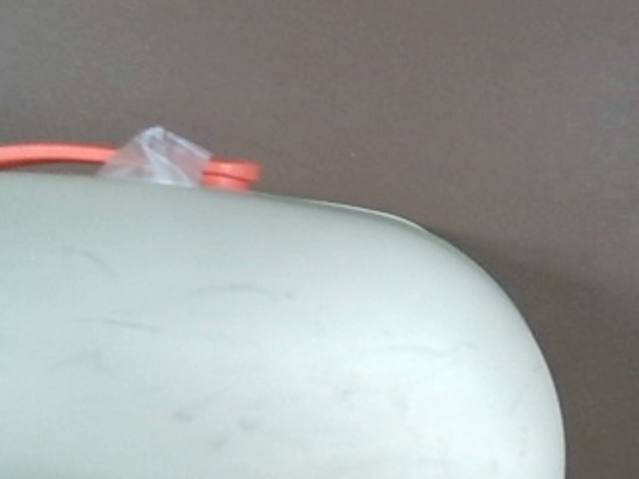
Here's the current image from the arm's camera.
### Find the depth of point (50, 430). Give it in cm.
16.0 centimetres.

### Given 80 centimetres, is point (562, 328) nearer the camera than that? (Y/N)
Y.

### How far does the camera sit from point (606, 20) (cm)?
32.0 centimetres.

